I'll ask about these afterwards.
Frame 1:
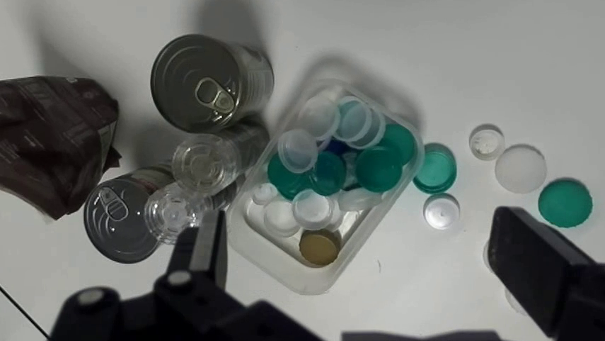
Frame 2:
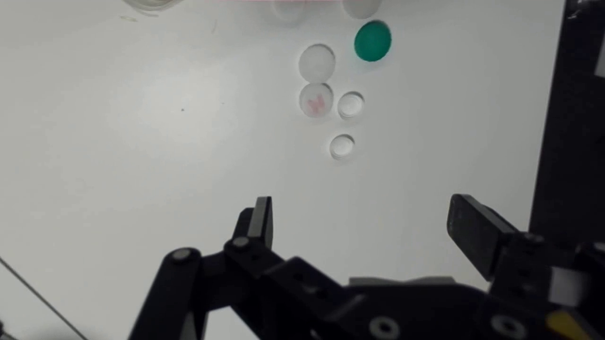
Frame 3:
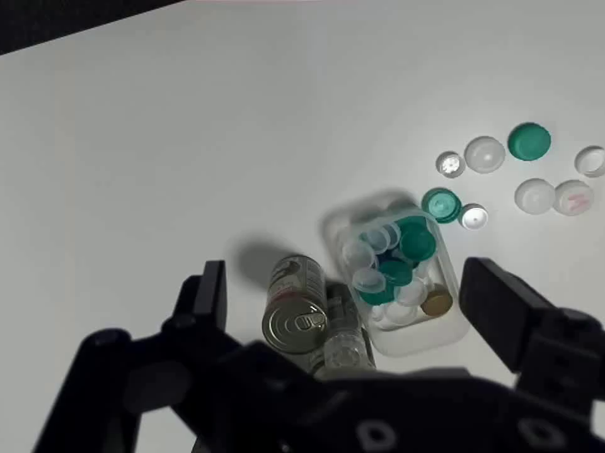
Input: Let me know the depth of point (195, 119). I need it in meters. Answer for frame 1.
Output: Approximately 0.372 meters.
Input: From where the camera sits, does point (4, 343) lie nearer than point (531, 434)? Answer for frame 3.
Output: no
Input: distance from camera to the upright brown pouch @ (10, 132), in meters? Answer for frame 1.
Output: The depth is 0.383 meters.
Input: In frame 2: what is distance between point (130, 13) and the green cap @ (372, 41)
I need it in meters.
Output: Straight line: 0.245 meters.
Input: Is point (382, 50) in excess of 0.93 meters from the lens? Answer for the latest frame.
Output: no
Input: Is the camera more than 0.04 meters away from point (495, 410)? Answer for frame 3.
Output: yes
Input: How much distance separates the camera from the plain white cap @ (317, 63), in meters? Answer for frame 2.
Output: The depth is 0.360 meters.
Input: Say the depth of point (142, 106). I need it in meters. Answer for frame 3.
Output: Roughly 0.491 meters.
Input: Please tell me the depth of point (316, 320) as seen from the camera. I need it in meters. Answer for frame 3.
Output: 0.475 meters.
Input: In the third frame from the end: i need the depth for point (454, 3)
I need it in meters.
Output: It's about 0.422 meters away.
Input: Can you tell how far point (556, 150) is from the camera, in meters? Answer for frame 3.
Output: I'd estimate 0.508 meters.
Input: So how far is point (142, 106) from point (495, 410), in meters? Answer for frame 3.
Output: It's about 0.498 meters.
